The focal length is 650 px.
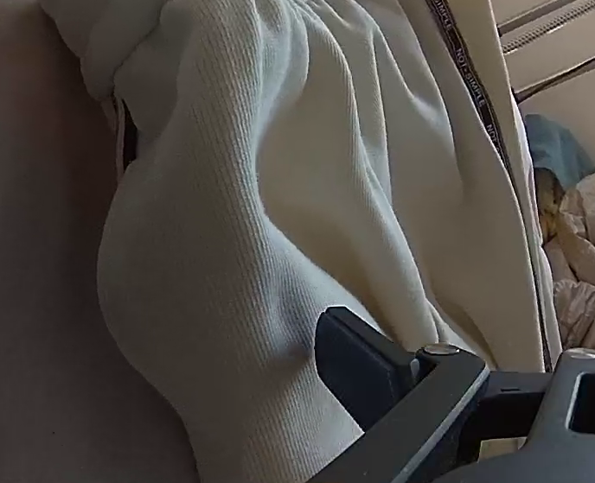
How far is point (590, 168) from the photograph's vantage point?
155.3 centimetres

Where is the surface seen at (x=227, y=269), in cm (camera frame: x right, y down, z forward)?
(-1.6, 0.6, 14.6)

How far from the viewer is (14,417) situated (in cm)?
15.7

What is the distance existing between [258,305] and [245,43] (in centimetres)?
6.1

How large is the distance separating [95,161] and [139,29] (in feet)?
0.18

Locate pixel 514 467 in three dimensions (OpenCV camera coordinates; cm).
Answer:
(2.7, 2.7, 7.2)

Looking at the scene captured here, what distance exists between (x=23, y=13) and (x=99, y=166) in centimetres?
5.3

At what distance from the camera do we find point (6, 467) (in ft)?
0.50

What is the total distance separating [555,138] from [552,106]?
0.22 meters

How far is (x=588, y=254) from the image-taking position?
1.34 metres

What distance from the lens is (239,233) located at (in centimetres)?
14.5

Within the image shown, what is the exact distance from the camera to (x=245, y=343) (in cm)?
15.0

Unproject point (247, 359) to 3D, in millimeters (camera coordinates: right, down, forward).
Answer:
(-11, 28, 151)

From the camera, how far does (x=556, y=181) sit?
144.4 centimetres

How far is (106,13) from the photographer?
0.15 metres

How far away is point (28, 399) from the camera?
162 millimetres
